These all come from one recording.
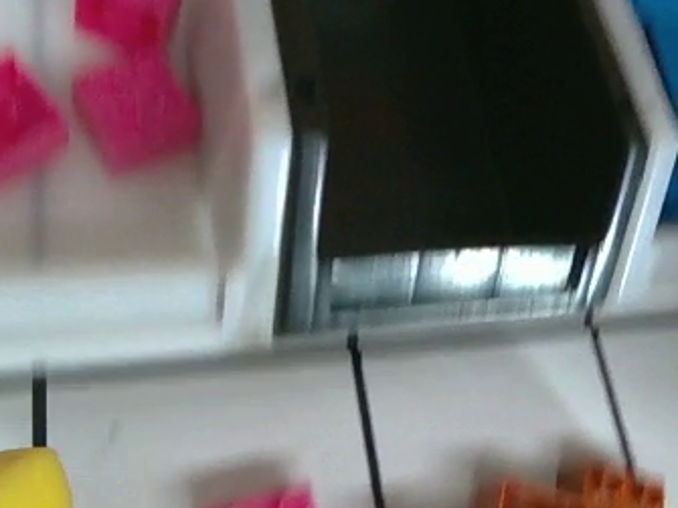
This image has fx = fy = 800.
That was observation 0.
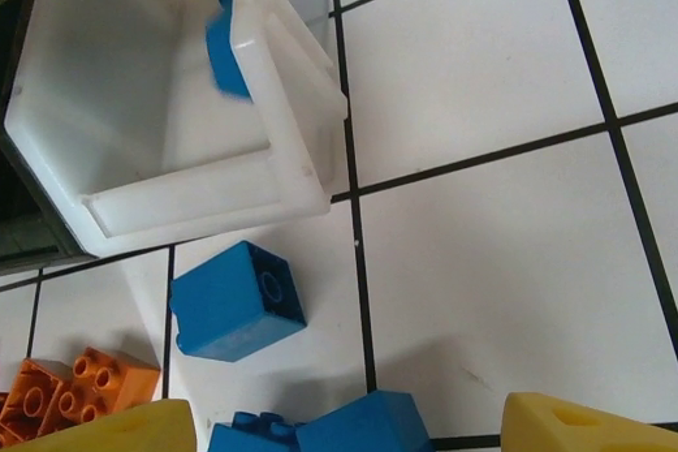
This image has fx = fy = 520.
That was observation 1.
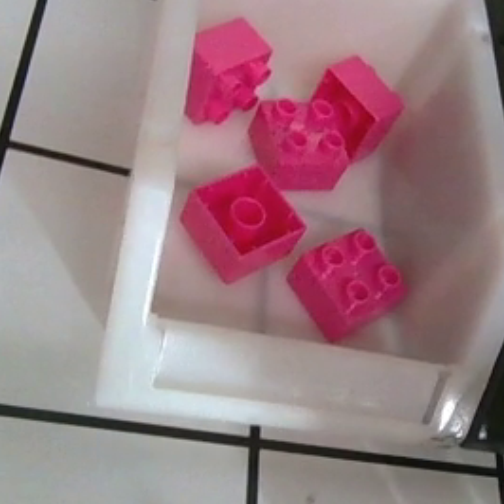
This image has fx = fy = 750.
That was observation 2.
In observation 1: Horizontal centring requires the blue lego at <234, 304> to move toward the right.
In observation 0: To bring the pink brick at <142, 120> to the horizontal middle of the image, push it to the right.
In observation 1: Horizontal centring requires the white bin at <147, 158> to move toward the right.
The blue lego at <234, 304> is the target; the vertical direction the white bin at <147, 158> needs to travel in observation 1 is down.
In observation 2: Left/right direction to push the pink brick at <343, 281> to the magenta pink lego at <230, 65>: left.
